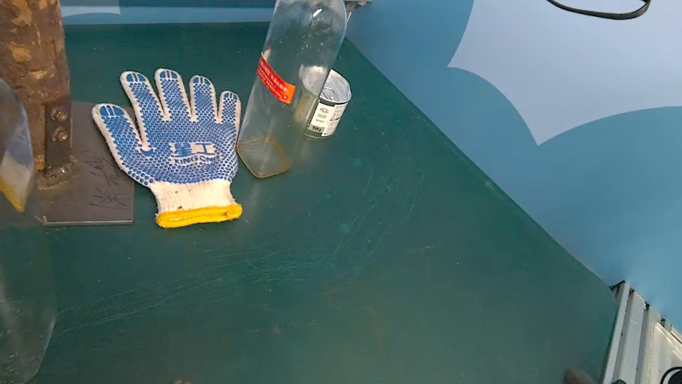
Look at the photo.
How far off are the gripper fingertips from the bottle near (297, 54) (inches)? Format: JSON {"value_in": 11.4}
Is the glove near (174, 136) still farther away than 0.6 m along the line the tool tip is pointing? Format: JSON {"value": false}
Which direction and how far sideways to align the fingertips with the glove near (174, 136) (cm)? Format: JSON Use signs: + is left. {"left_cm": 20.9}
